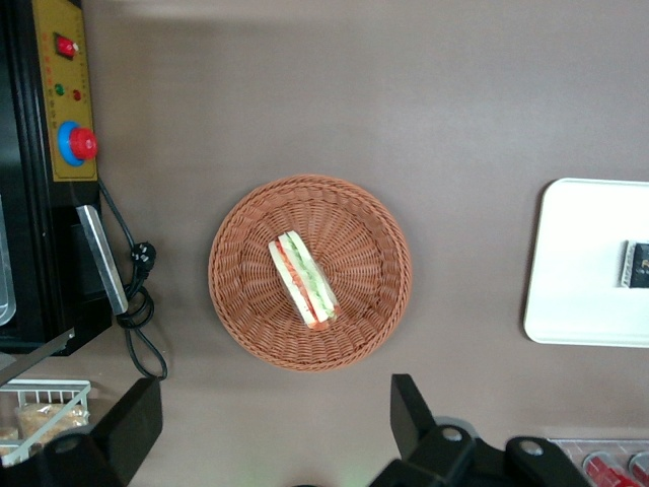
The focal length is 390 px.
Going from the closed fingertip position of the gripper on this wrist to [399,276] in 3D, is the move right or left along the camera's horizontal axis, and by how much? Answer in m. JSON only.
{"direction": "right", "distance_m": 0.118}

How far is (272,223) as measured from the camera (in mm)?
598

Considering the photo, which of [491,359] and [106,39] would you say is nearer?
[106,39]

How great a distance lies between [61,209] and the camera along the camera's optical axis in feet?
1.615

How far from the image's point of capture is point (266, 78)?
570 millimetres

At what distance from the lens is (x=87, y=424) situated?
0.658 meters

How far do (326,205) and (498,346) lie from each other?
0.368m

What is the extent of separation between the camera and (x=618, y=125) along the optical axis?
583 mm

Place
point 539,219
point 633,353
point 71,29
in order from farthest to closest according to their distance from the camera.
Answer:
point 633,353 → point 539,219 → point 71,29

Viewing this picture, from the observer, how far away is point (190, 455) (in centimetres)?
68.5

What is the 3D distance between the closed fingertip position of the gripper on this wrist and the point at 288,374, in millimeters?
521

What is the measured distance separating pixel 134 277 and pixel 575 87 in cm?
72.1

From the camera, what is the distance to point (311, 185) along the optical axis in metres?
0.545

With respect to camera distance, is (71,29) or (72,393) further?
(72,393)

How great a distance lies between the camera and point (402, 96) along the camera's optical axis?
0.575m

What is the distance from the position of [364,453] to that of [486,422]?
217mm

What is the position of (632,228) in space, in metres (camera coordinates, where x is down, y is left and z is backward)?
(-0.031, -0.476, -0.609)

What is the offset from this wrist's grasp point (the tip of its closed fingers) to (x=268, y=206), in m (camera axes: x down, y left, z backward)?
(-0.115, 0.075, -0.417)

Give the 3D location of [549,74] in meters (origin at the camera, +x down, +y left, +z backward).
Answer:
(-0.254, -0.323, -0.570)

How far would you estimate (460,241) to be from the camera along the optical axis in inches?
24.23

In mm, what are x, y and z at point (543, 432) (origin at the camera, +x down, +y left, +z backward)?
(319, -374, -677)

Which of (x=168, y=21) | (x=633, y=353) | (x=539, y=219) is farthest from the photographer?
(x=633, y=353)

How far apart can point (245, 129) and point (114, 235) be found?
0.870 feet

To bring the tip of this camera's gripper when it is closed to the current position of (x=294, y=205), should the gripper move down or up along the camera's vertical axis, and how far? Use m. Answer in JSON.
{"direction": "up", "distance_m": 0.117}

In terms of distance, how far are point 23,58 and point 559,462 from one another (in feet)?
1.872

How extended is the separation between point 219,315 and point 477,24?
56.3 centimetres
